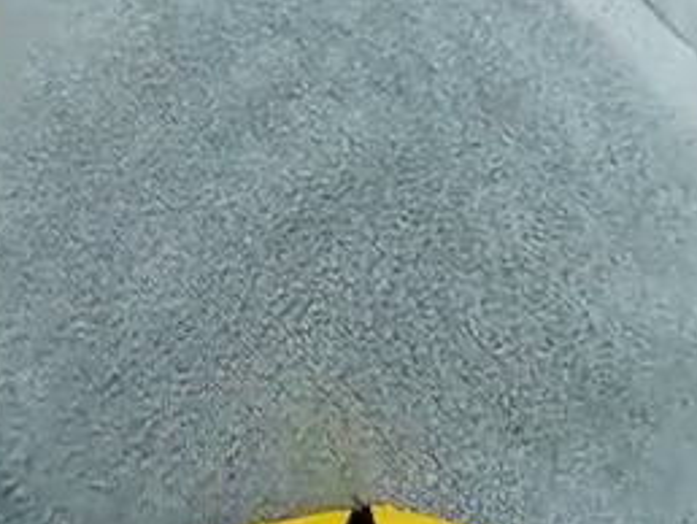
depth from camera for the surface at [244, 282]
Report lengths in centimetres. About 13.1 centimetres
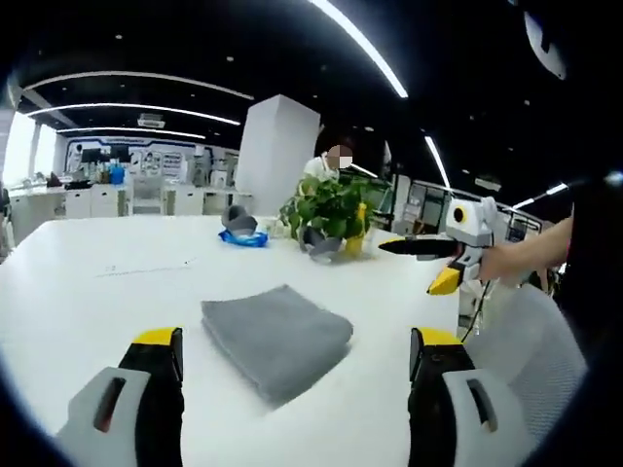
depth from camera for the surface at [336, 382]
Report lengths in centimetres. About 21.6 centimetres
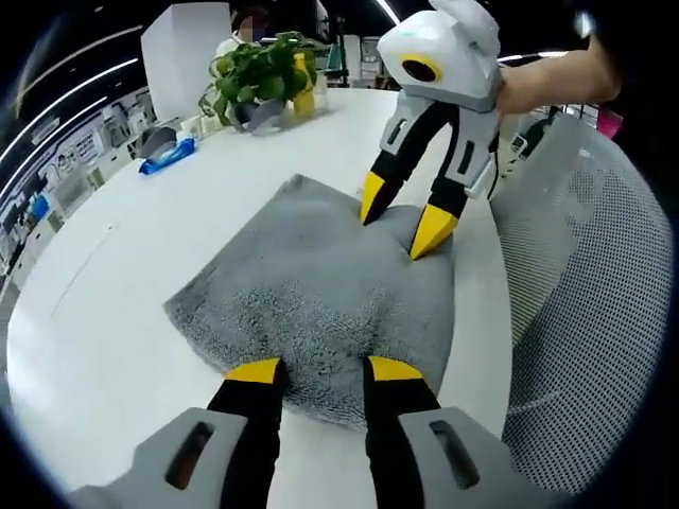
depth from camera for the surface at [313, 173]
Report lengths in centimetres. About 30.4 centimetres
